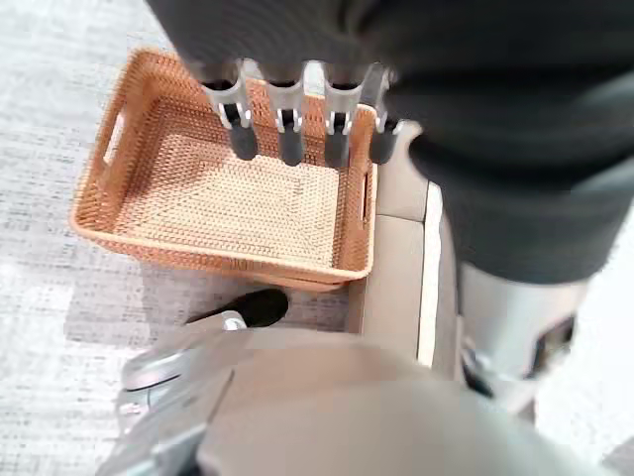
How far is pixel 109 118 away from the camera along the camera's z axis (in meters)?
0.441

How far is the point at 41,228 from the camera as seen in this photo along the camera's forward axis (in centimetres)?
56.7

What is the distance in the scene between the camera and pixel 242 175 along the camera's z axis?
1.965 feet

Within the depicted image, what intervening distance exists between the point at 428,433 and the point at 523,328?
30 millimetres

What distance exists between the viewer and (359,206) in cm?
56.4

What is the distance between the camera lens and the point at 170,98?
0.542 meters

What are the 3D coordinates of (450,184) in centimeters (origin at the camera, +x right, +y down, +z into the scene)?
(2.5, -1.4, 6.1)

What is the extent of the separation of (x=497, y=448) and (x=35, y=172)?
0.814 m

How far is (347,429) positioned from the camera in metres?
0.064

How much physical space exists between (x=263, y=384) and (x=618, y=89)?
9.4 cm

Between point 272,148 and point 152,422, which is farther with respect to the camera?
point 272,148

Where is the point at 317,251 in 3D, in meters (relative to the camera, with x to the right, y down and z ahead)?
(-0.013, -0.008, 0.597)

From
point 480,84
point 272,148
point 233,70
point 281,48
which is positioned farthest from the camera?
point 272,148

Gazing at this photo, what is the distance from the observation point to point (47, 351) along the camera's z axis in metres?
0.528

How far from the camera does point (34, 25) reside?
650 mm

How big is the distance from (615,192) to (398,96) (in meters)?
0.040

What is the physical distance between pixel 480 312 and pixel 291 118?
146 mm

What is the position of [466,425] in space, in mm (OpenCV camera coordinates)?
(30, 36, 65)

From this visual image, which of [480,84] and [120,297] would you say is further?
[120,297]

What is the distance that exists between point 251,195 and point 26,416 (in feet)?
1.726

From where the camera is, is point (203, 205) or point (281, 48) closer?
point (281, 48)

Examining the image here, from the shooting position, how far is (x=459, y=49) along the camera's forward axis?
48 mm

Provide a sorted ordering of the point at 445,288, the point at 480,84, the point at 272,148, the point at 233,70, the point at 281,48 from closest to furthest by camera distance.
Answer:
the point at 480,84, the point at 281,48, the point at 233,70, the point at 445,288, the point at 272,148
